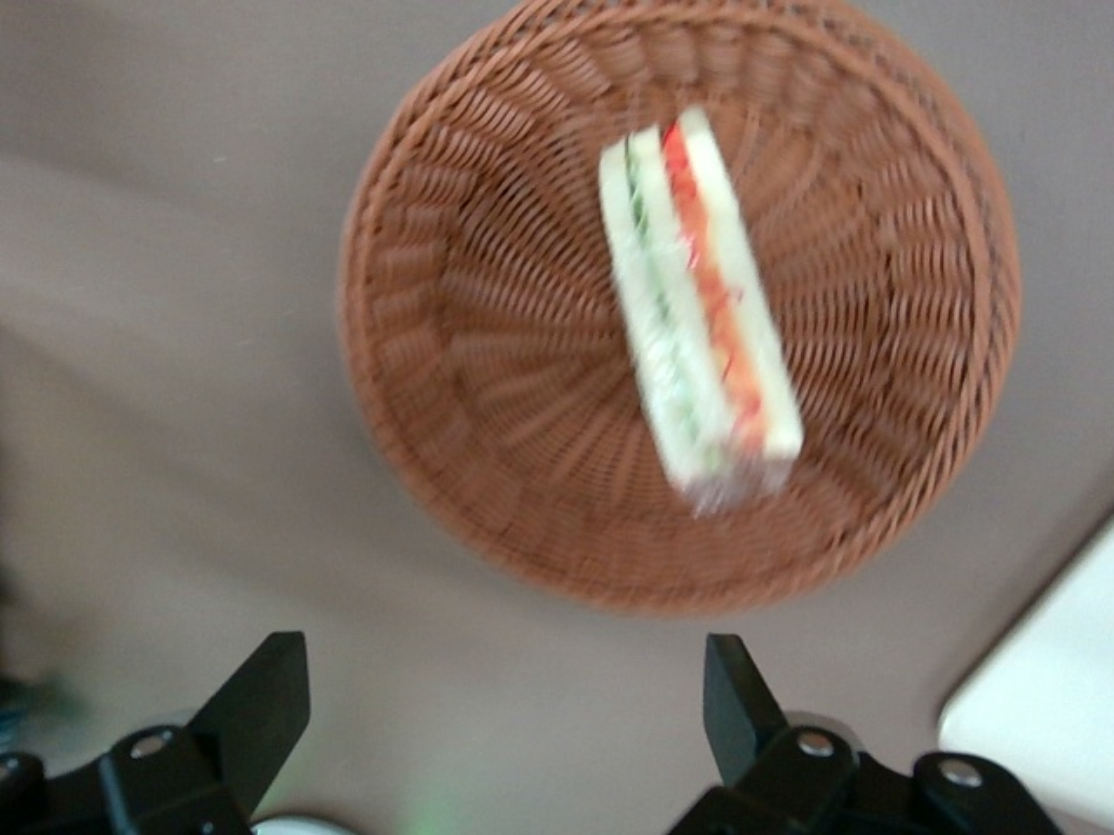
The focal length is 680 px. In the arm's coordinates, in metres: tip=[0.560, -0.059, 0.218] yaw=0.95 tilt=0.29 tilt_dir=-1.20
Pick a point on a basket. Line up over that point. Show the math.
Basket: pixel (470, 348)
Spot straight below the gripper: (600, 369)
Error right in the picture ≈ -0.068 m
Error up in the picture ≈ 0.009 m
Picture right, in the arm's axes = (cos(yaw), sin(yaw)) = (cos(0.95), sin(0.95)) = (0.582, 0.813)
Picture up, in the arm's axes = (-sin(yaw), cos(yaw)) = (-0.813, 0.582)
Move = error right × picture right + error up × picture up = -0.068 × (0.582, 0.813) + 0.009 × (-0.813, 0.582) = (-0.047, -0.050) m
Target = tip + move = (0.560, -0.059) + (-0.047, -0.050) = (0.513, -0.109) m
Length of the move = √((-0.047)² + (-0.050)²) = 0.069 m
Lined up to begin with (within 0.02 m)? 0.069 ≥ 0.02, so no
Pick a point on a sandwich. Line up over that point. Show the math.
Sandwich: pixel (700, 317)
Spot straight below the gripper: (600, 369)
Error right in the picture ≈ 0.045 m
Error up in the picture ≈ 0.051 m
Picture right, in the arm's axes = (cos(yaw), sin(yaw)) = (cos(0.95), sin(0.95)) = (0.582, 0.813)
Picture up, in the arm's axes = (-sin(yaw), cos(yaw)) = (-0.813, 0.582)
Move = error right × picture right + error up × picture up = 0.045 × (0.582, 0.813) + 0.051 × (-0.813, 0.582) = (-0.015, 0.066) m
Target = tip + move = (0.560, -0.059) + (-0.015, 0.066) = (0.545, 0.007) m
Length of the move = √((-0.015)² + 0.066²) = 0.068 m
Lined up to begin with (within 0.02 m)? 0.068 ≥ 0.02, so no
